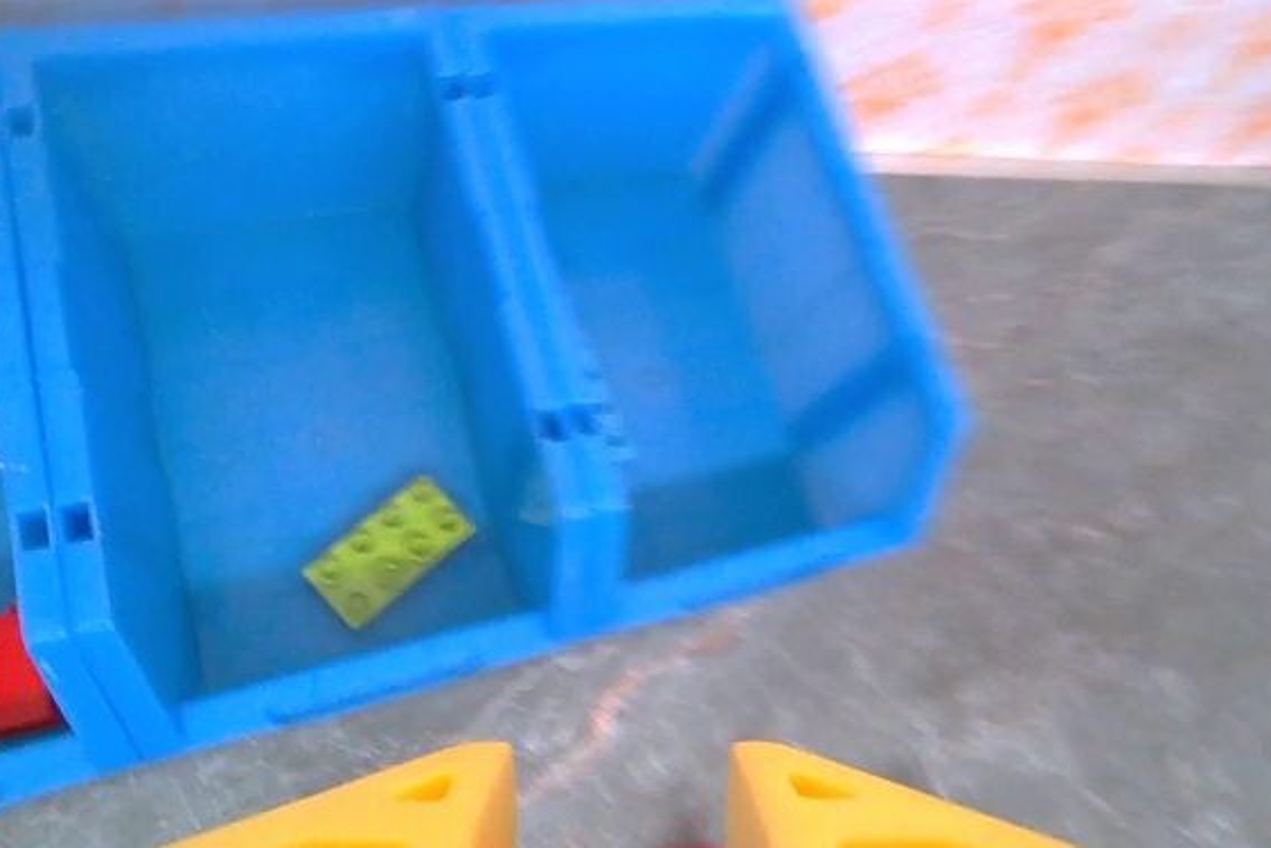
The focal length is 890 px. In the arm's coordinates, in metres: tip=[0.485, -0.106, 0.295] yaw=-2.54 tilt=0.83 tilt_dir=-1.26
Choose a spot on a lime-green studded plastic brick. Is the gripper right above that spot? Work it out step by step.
Lime-green studded plastic brick: at (377, 562)
Where the gripper would land: (420, 767)
Offset right in the picture: about -0.023 m
Offset up in the picture: about 0.080 m
Picture right, in the arm's axes = (cos(yaw), sin(yaw)) = (cos(-2.54), sin(-2.54)) = (-0.824, -0.566)
Picture up, in the arm's axes = (-sin(yaw), cos(yaw)) = (0.566, -0.824)
Move = offset right * picture right + offset up * picture up = -0.023 * (-0.824, -0.566) + 0.080 * (0.566, -0.824) = (0.064, -0.053) m
Goal = tip + move = (0.485, -0.106) + (0.064, -0.053) = (0.549, -0.159) m
Distance to move = sqrt(0.064^2 + (-0.053)^2) = 0.083 m
Lined up (within 0.02 m)? 0.083 >= 0.02, so no
